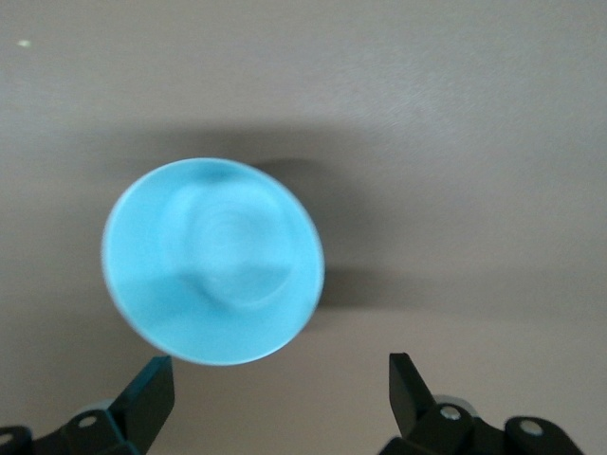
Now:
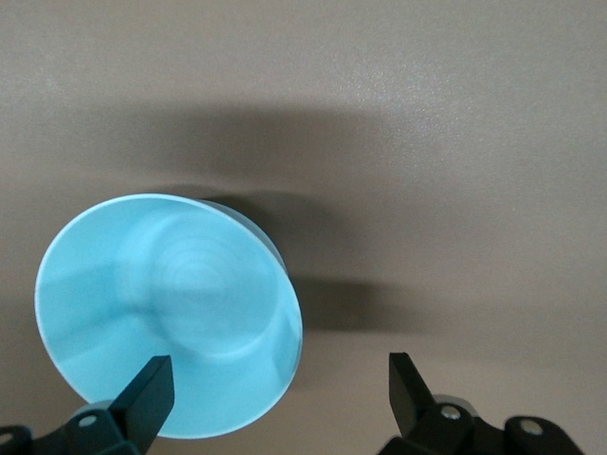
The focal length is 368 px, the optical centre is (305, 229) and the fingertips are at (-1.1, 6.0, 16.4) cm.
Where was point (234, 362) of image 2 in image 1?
[260, 308]
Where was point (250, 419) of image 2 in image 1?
[272, 350]
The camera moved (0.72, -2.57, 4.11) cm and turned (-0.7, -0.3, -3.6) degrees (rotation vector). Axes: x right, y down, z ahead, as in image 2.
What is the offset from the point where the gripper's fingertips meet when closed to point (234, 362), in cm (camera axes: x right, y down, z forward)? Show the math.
Same point in image 1: (260, 308)
Lens distortion: small
Corrected for the turn = (260, 308) rotated by (0.7, 0.3, 3.6) degrees = (257, 300)
Parallax in y = 300 − 362 = -62 px
Pixels from centre = 300 − 229 = 71 px
Depth = (focal length × move down − pixels from centre × move ahead) ÷ parallax = (368 × (-2.57) − 71 × 4.11) ÷ (-62) = (-945.76 − 291.81) ÷ (-62) = -1237.57 ÷ (-62) = 20.0 cm
Right of the camera = (x − centre x) × depth ÷ focal length = (234 − 305) × 20.0 ÷ 368 = -3.9 cm
Down from the camera = (y − centre y) × depth ÷ focal length = (362 − 229) × 20.0 ÷ 368 = 7.2 cm
From the fingertips = (right, down, depth) − fingertips = (-3.9, 7.2, 20.0) − (-1.1, 6.0, 16.4) = (-2.8, 1.2, 3.6) cm
Is that point where the fingertips would close? no
